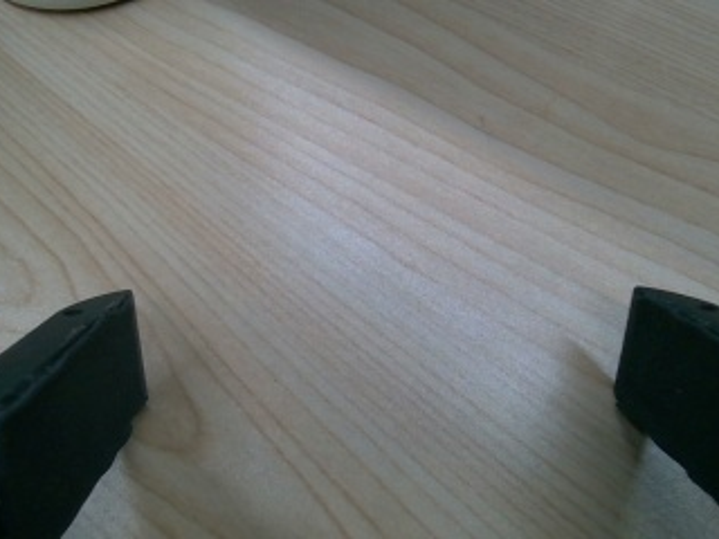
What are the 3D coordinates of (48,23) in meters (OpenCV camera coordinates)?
(-0.093, -0.074, 0.141)

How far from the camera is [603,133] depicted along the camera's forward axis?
13.0cm

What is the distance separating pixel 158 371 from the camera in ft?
0.317

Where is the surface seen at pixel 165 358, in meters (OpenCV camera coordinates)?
(-0.040, 0.018, 0.098)

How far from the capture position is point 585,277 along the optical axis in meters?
0.111

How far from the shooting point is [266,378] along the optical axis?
0.319 feet

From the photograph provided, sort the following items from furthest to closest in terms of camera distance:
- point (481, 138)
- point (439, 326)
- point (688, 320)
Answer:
point (481, 138)
point (439, 326)
point (688, 320)

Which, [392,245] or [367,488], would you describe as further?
[392,245]

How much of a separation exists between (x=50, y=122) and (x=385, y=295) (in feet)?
0.325

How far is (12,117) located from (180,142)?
0.047 m

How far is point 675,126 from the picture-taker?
0.132 metres

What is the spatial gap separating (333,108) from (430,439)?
0.282ft

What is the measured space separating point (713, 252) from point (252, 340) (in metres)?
0.106

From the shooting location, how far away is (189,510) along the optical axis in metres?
0.086

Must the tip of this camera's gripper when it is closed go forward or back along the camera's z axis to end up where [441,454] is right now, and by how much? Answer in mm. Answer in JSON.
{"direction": "back", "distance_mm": 20}

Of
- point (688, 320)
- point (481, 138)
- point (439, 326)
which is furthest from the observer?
point (481, 138)

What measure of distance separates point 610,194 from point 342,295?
0.231ft

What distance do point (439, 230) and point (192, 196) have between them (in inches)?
2.33

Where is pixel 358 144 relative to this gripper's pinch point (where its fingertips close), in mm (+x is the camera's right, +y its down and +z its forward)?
(-4, -38, 12)

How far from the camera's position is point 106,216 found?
0.368 ft

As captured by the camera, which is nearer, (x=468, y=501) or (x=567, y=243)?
(x=468, y=501)

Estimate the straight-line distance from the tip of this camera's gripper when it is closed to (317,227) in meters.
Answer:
0.021

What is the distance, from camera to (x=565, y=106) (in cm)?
13.4

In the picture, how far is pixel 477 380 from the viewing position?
99mm

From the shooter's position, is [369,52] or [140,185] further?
[369,52]

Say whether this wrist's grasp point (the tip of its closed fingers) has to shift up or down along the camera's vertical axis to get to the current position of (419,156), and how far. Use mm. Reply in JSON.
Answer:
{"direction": "up", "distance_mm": 35}

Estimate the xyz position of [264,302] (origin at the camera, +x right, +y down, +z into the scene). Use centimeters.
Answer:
(-2.1, 0.7, 10.4)
